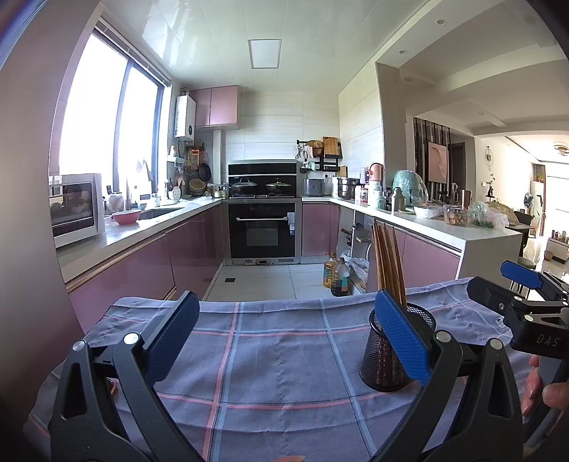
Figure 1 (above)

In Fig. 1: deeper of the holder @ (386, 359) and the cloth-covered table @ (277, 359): the cloth-covered table
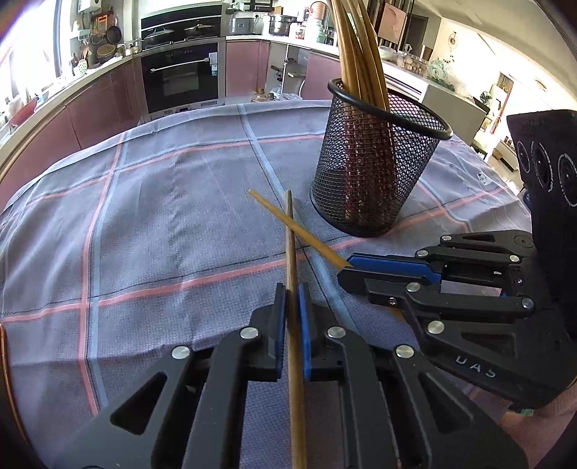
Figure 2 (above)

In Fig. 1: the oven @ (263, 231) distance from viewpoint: 2.4m
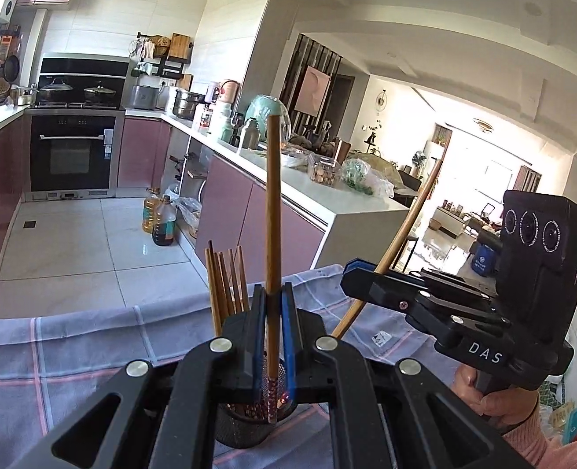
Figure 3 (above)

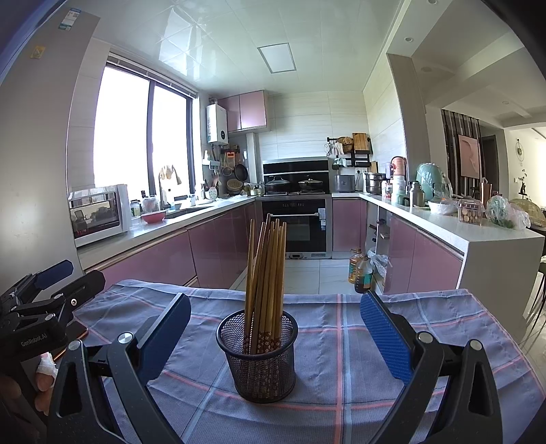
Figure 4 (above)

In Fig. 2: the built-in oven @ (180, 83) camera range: 1.6m
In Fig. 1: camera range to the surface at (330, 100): 2.7m
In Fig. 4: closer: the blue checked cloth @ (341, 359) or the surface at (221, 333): the surface at (221, 333)
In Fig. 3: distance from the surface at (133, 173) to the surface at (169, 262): 1.0m
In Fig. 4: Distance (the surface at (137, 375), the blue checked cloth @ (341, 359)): 0.3m
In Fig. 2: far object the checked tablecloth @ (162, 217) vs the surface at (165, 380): the checked tablecloth @ (162, 217)
